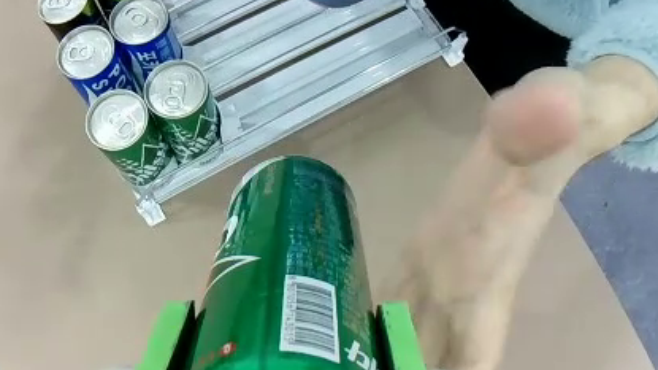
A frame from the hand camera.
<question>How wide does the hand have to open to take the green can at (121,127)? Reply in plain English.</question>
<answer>It's about 5 cm across.</answer>
